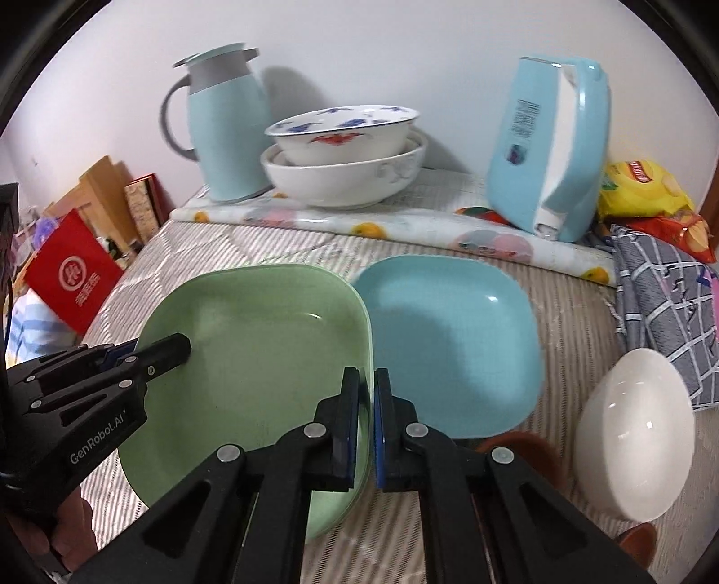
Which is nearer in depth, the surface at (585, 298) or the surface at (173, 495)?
surface at (173, 495)
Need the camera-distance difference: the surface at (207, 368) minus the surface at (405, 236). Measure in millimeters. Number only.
-114
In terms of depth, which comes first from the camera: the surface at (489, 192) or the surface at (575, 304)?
surface at (575, 304)
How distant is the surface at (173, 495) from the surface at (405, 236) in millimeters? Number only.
263
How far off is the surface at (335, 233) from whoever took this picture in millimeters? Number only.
291
